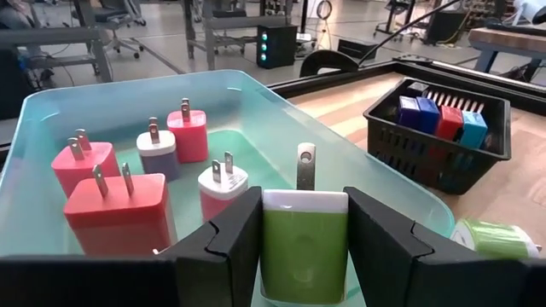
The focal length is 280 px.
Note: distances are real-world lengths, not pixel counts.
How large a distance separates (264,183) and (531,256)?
0.601 feet

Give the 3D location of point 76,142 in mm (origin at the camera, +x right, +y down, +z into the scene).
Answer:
(-140, -10, 193)

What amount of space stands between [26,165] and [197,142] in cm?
12.1

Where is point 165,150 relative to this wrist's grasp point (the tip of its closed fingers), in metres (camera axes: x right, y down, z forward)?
(-0.100, -0.024, 0.117)

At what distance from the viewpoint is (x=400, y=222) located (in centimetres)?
7.4

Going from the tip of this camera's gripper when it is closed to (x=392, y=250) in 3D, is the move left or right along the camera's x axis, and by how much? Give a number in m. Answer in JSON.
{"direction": "right", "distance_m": 0.018}

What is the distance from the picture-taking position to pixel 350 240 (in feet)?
0.296

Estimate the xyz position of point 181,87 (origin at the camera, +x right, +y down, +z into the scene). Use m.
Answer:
(-0.095, -0.070, 0.280)

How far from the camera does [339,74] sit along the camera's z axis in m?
0.475

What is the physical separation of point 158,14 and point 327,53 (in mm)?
3975

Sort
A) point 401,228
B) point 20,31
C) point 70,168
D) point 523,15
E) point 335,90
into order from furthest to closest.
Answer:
point 20,31 > point 523,15 > point 335,90 > point 70,168 > point 401,228

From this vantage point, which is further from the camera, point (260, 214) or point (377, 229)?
point (260, 214)

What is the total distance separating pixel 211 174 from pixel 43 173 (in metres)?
0.127

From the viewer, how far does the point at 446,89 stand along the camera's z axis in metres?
0.332

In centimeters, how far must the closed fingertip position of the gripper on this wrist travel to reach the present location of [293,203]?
2.3

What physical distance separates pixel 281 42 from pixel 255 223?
3.438 metres

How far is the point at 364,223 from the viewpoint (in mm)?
80

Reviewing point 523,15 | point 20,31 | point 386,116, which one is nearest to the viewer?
point 386,116

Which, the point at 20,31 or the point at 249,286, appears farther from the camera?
the point at 20,31

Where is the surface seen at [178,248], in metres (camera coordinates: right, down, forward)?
(-0.022, 0.021, 0.062)

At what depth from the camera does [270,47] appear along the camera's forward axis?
3.200m

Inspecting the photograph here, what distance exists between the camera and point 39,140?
0.716 ft

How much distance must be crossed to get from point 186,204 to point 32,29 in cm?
271.7

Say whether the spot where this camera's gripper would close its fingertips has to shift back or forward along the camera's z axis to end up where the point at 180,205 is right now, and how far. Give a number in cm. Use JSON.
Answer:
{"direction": "forward", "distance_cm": 10.6}

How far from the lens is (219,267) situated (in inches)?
2.14

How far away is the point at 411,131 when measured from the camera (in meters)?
0.231
